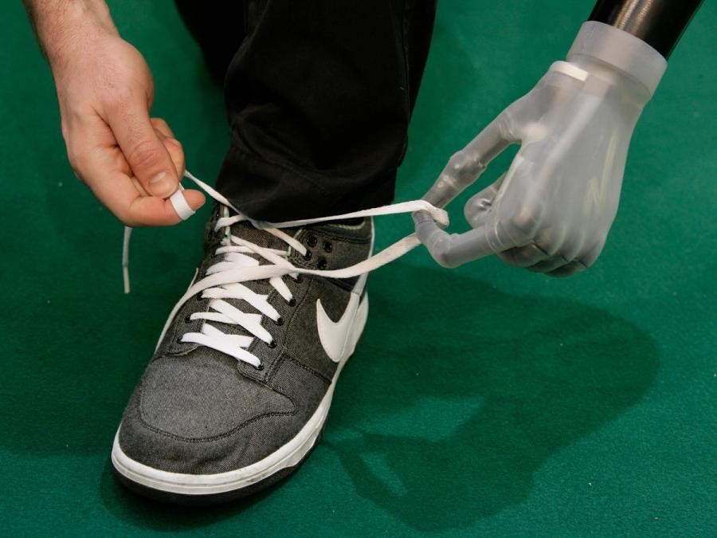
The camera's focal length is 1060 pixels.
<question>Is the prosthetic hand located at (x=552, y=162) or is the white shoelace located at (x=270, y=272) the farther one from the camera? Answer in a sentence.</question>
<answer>Depth comparison of the prosthetic hand located at (x=552, y=162) and the white shoelace located at (x=270, y=272): the farther is the white shoelace.</answer>
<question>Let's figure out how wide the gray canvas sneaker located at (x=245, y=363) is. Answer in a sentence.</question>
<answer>The real width of the gray canvas sneaker located at (x=245, y=363) is roughly 0.109 m.</answer>
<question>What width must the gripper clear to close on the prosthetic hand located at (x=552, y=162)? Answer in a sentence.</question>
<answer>The prosthetic hand located at (x=552, y=162) is approximately 0.075 m in width.</answer>
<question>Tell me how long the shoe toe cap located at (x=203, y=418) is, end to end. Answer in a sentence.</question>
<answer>The true length of the shoe toe cap located at (x=203, y=418), not its pixel size, is 0.098 m.</answer>
